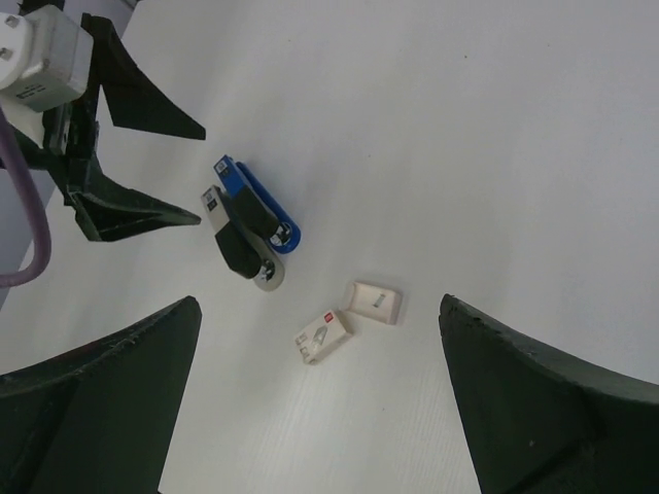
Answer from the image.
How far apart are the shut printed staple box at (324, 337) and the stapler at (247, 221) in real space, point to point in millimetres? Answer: 142 mm
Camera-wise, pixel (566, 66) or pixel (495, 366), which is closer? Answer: Pixel (495, 366)
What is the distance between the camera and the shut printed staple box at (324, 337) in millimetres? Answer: 385 mm
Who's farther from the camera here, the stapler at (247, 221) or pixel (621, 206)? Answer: The stapler at (247, 221)
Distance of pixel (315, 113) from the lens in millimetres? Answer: 494 mm
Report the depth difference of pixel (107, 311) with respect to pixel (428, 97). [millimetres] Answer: 121 mm
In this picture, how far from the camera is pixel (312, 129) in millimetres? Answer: 489 mm
